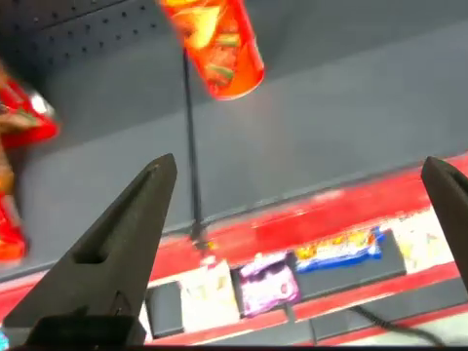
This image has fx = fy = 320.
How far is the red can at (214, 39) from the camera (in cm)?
29.7
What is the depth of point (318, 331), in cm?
95.2
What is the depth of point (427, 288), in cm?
94.0
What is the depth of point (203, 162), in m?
0.305
